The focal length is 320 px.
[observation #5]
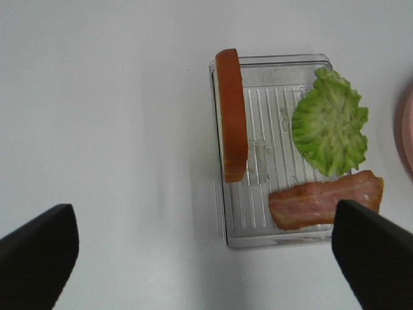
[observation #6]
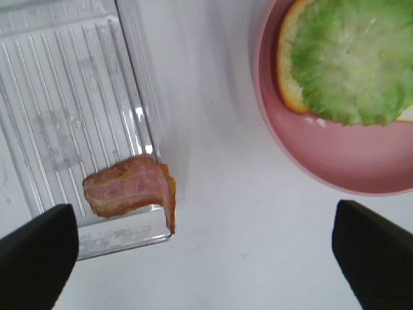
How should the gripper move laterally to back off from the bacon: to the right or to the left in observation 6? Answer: right
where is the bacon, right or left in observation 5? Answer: right
